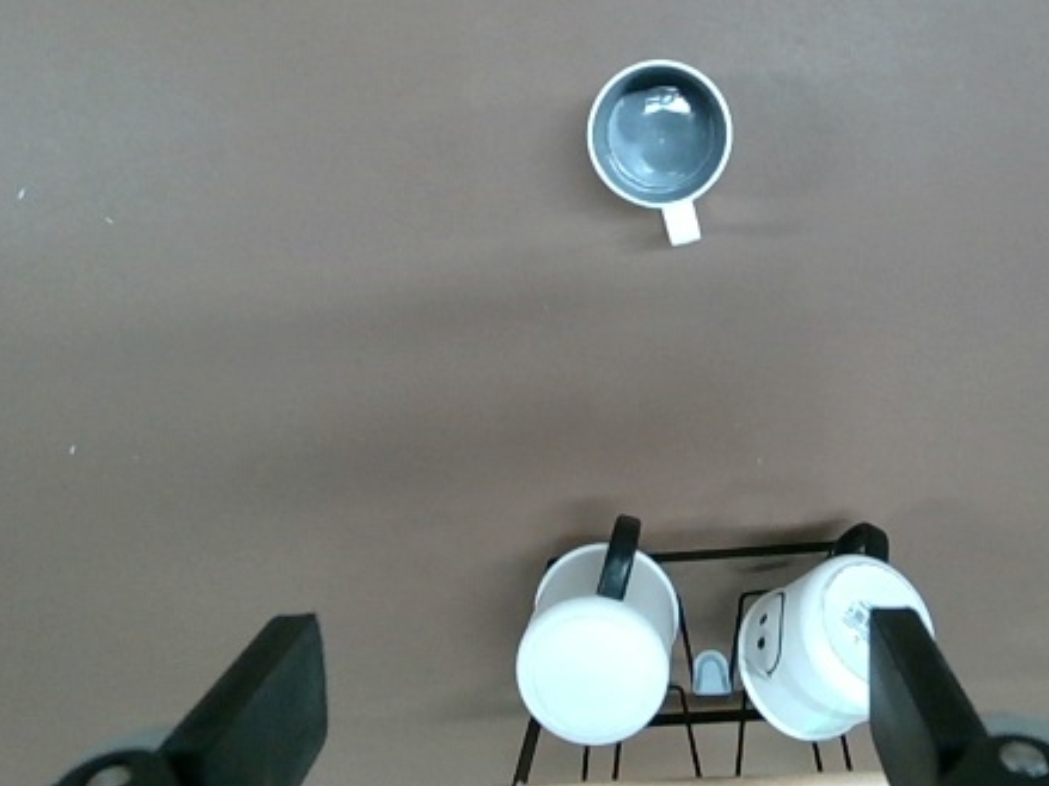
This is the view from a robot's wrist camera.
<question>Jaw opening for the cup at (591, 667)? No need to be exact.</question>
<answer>8 cm.</answer>
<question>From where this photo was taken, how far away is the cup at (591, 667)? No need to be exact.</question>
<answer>52 cm.</answer>
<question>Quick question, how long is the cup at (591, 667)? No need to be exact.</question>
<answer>13 cm.</answer>
